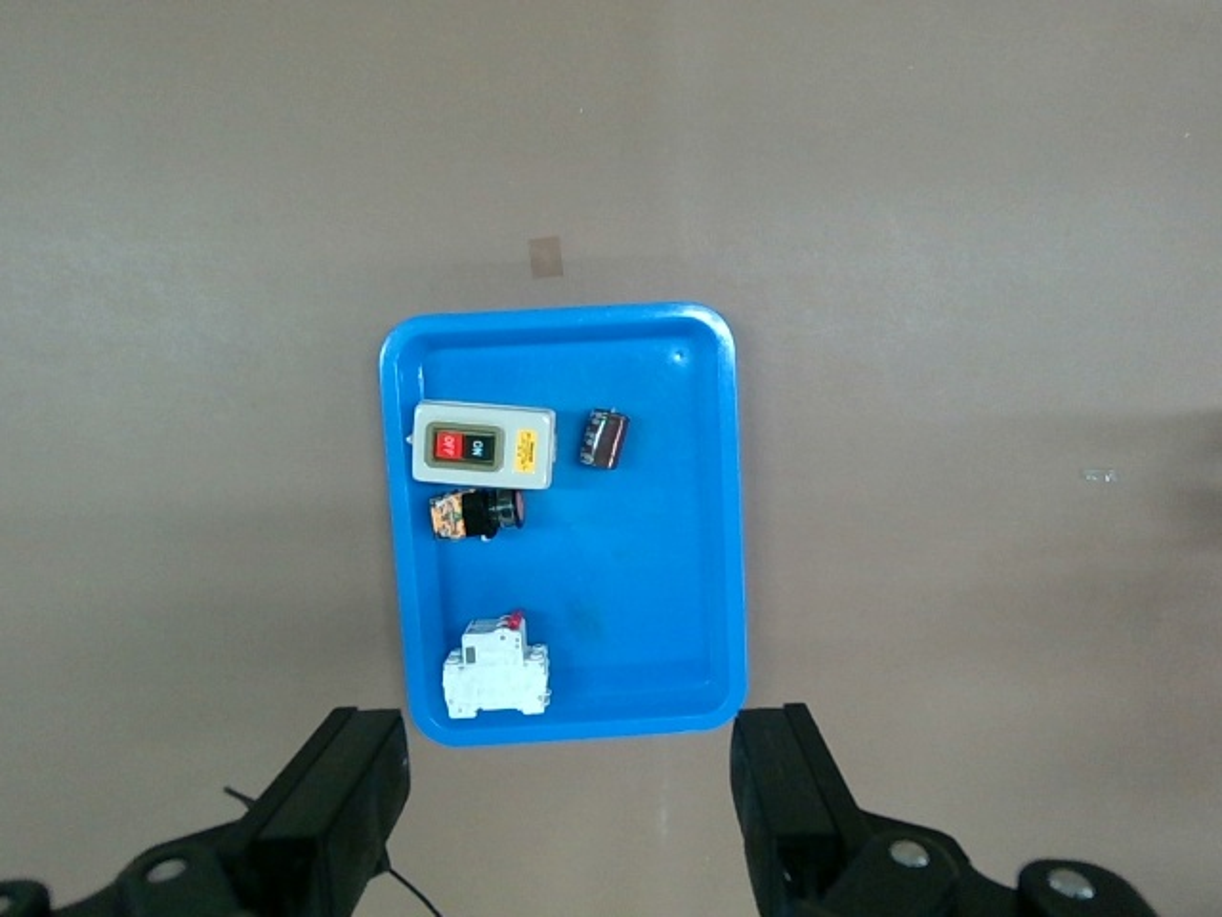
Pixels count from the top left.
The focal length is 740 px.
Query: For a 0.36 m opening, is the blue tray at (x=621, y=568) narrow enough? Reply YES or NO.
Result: YES
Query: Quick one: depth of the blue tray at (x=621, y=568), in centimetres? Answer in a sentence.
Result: From the viewpoint of this photo, the blue tray at (x=621, y=568) is 59.3 cm away.
